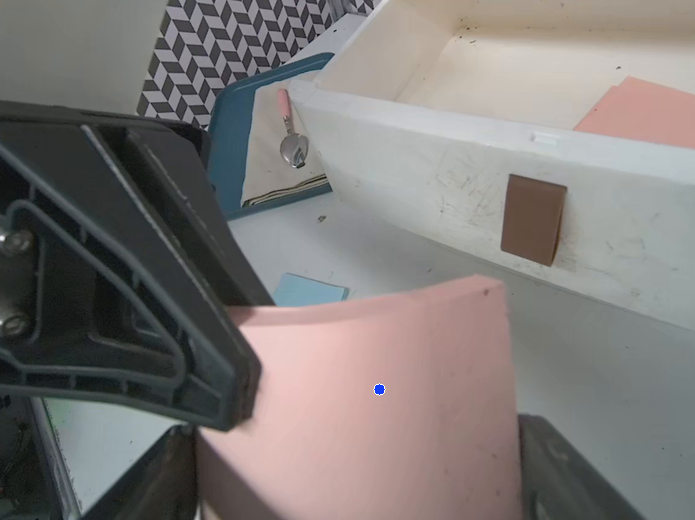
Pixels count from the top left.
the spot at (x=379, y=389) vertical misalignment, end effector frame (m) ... 0.03 up
